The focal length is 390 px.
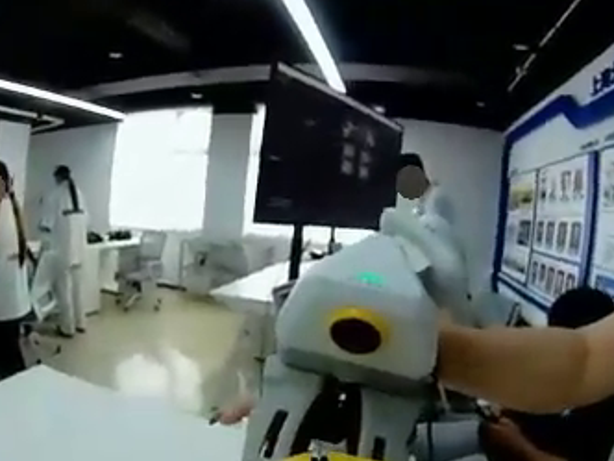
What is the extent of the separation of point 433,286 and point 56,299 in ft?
12.581

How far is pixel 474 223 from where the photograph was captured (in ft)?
14.762

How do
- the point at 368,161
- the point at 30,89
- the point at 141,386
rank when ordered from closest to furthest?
the point at 368,161, the point at 141,386, the point at 30,89

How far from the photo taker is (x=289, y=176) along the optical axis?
875 mm

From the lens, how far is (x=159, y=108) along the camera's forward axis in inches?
207.01

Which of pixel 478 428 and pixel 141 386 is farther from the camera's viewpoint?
pixel 141 386

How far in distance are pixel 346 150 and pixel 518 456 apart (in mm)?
1055

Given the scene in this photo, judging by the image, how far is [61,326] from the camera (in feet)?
10.575

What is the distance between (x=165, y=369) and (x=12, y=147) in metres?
4.966

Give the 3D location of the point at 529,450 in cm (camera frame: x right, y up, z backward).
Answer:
(68.9, -65.9, -91.9)

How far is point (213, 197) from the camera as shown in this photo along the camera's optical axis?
16.805 feet

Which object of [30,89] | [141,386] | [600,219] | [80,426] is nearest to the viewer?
[80,426]

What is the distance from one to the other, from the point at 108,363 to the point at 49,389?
2207mm

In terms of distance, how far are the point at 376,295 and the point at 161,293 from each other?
555.3 centimetres

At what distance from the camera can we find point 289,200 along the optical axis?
886 millimetres

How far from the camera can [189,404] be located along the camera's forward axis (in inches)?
95.02

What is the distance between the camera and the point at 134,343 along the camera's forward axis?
132.56 inches

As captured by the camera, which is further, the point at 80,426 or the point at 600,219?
the point at 600,219

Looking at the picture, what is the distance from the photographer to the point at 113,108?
5086 mm

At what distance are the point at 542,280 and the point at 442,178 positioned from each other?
6.965 feet

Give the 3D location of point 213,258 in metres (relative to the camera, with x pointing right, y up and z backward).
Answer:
(-1.196, -0.342, -4.914)

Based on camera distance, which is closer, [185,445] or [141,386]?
[185,445]

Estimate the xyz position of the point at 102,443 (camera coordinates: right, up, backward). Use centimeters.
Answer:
(-48.4, -48.0, -72.3)
